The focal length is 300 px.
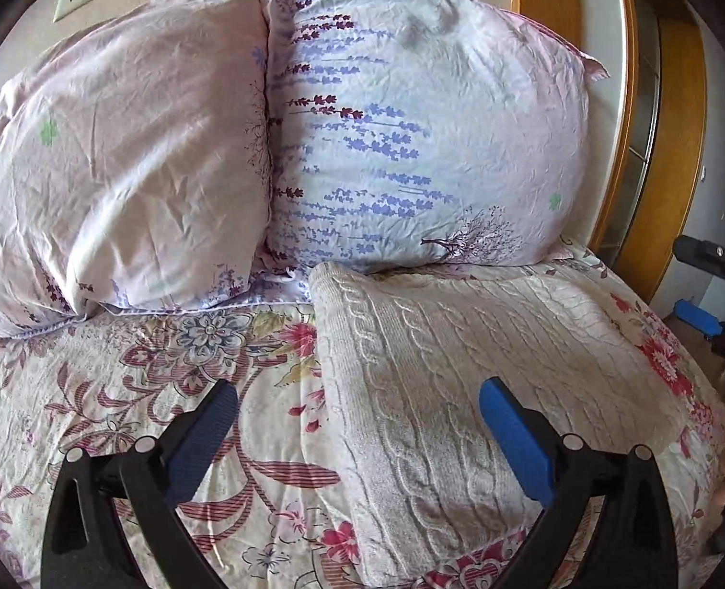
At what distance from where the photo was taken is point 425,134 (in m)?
0.227

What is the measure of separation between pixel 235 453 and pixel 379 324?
123 mm

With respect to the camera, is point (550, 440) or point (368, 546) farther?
point (368, 546)

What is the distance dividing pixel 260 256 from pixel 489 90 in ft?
0.942

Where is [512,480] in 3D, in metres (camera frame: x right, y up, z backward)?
(0.071, -0.086, -0.103)

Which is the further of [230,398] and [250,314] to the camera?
[250,314]

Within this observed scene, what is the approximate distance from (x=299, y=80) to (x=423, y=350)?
24.7cm

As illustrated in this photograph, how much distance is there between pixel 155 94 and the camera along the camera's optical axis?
0.465 feet

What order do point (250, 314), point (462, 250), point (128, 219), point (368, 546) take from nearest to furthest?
point (368, 546)
point (128, 219)
point (250, 314)
point (462, 250)

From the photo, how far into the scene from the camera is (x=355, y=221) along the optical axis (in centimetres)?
26.8

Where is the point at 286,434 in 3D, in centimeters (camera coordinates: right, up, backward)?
(-4.8, -8.8, -16.5)

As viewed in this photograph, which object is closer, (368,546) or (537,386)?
(368,546)

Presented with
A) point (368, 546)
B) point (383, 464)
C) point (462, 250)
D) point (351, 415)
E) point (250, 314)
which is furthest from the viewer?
point (462, 250)

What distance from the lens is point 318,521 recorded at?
122 mm

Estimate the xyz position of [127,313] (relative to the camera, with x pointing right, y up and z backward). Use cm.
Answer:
(-23.9, -1.8, -22.9)

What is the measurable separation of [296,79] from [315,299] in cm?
20.1

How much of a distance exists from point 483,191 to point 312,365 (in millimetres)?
225

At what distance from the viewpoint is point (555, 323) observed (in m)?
0.200

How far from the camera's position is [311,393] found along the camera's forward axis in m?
0.193

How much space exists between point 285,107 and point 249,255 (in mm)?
143

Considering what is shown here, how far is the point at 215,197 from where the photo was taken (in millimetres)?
204

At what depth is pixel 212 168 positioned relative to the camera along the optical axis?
193mm

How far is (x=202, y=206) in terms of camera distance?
20.0 cm
